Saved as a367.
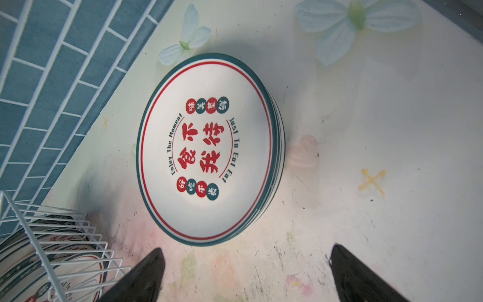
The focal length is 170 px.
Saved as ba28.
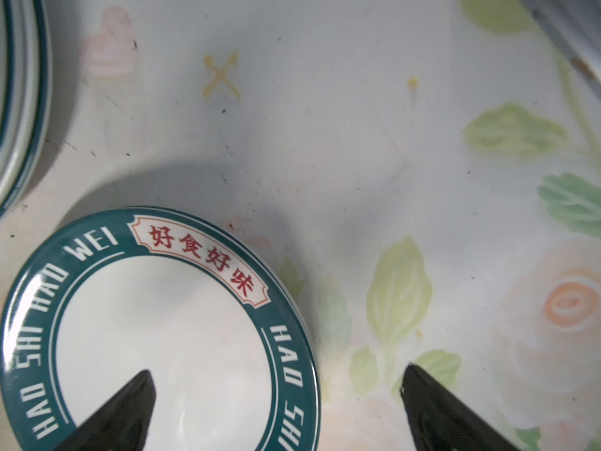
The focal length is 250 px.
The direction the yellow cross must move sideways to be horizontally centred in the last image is right.
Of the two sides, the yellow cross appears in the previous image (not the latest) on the right.
